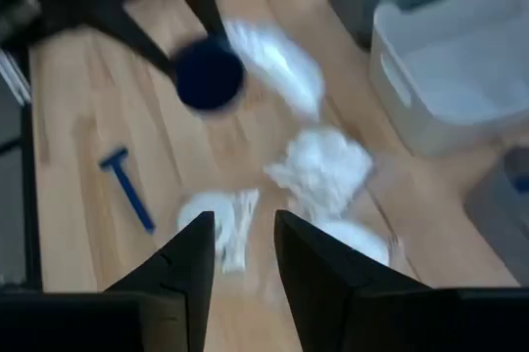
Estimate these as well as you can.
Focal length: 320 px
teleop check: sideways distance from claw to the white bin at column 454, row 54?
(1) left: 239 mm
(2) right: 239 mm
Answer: 2
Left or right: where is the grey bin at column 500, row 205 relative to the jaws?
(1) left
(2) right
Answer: 2
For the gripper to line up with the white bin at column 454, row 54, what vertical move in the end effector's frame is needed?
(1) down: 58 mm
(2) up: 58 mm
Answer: 2
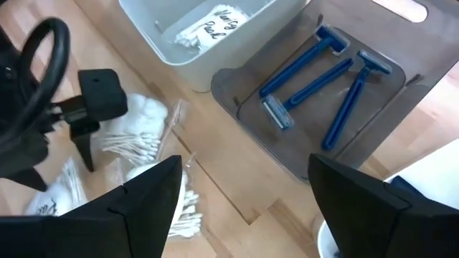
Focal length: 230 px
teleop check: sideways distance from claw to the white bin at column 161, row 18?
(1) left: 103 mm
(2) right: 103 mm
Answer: 1
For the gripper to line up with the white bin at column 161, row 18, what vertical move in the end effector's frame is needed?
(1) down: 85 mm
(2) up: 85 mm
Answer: 2
